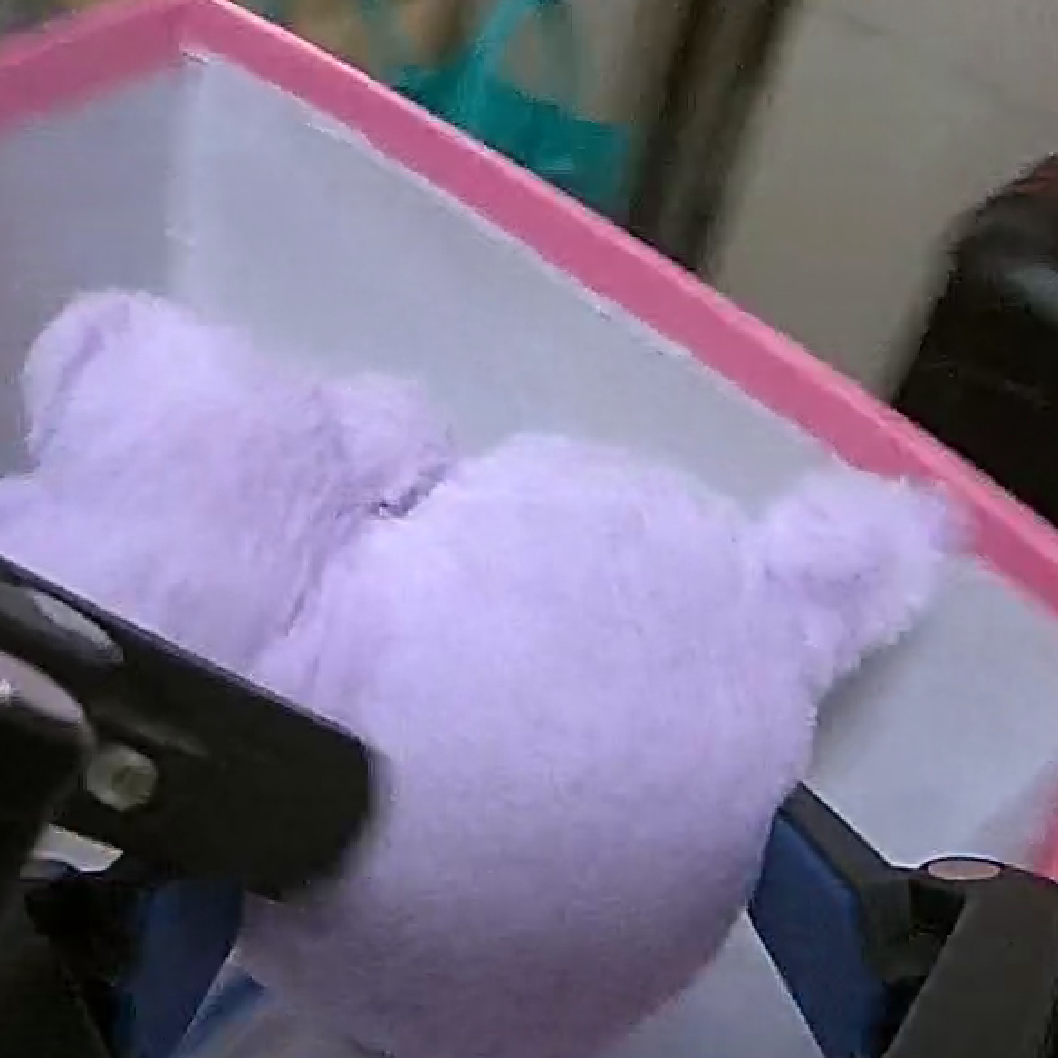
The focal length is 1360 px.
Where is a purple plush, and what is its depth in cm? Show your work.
Pixel: (578, 663)
Opposite edges: (306, 610), (753, 876)
Span in the image = sqrt((753 - 306)**2 + (876 - 610)**2) = 520 px
Real span ~ 5.4 cm
Distance from the camera = focal length * real span / span in the image = 1360 * 5.4 / 520 = 14.1 cm
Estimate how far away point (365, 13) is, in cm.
101.7
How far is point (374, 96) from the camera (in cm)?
22.5
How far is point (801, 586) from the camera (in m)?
0.150
